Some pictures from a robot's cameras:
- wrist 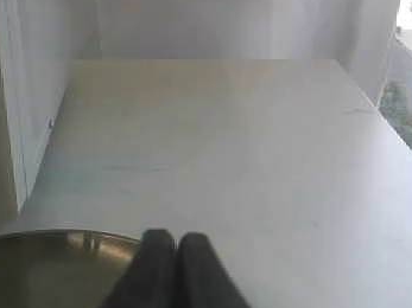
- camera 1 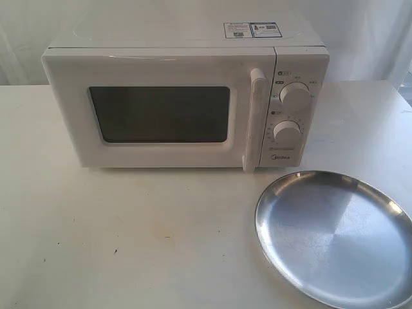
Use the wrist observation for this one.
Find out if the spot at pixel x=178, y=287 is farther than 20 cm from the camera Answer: nope
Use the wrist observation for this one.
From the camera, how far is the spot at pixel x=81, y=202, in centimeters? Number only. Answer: 46.6
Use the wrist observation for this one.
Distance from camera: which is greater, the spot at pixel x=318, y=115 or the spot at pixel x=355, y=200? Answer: spot at pixel x=318, y=115
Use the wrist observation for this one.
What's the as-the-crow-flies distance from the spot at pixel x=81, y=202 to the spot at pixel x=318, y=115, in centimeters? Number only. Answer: 29.6
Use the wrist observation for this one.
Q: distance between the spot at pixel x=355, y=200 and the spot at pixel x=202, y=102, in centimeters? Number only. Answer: 23.5
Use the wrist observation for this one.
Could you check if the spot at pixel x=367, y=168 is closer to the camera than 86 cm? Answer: yep
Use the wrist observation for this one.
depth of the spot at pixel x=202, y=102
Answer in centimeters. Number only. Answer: 66.2
